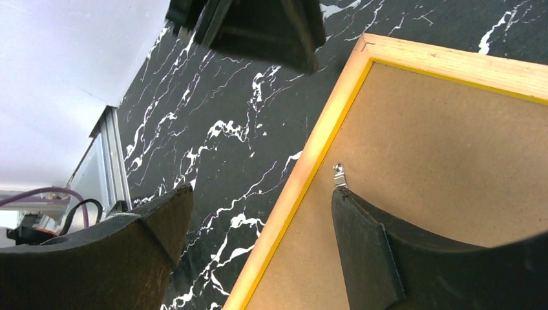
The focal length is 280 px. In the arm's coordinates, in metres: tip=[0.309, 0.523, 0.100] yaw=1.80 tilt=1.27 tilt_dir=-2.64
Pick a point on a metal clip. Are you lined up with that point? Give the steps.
Metal clip: pixel (337, 168)
Spot straight below the gripper: (324, 202)
Offset right in the picture ≈ 0.012 m
Offset up in the picture ≈ 0.023 m
Picture right, in the arm's axes = (cos(yaw), sin(yaw)) = (cos(1.80), sin(1.80)) = (-0.227, 0.974)
Picture up, in the arm's axes = (-sin(yaw), cos(yaw)) = (-0.974, -0.227)
Move = offset right × picture right + offset up × picture up = 0.012 × (-0.227, 0.974) + 0.023 × (-0.974, -0.227) = (-0.025, 0.006) m
Goal = tip + move = (0.309, 0.523) + (-0.025, 0.006) = (0.284, 0.529) m
Distance to move = √((-0.025)² + 0.006²) = 0.026 m
Lined up (within 0.02 m)? 0.026 ≥ 0.02, so no
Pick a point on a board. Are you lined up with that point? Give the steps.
Board: pixel (430, 127)
Spot straight below the gripper: (324, 202)
Offset right in the picture ≈ 0.074 m
Offset up in the picture ≈ 0.036 m
Picture right, in the arm's axes = (cos(yaw), sin(yaw)) = (cos(1.80), sin(1.80)) = (-0.227, 0.974)
Picture up, in the arm's axes = (-sin(yaw), cos(yaw)) = (-0.974, -0.227)
Move = offset right × picture right + offset up × picture up = 0.074 × (-0.227, 0.974) + 0.036 × (-0.974, -0.227) = (-0.052, 0.064) m
Goal = tip + move = (0.309, 0.523) + (-0.052, 0.064) = (0.257, 0.587) m
Distance to move = √((-0.052)² + 0.064²) = 0.082 m
Lined up (within 0.02 m)? 0.082 ≥ 0.02, so no
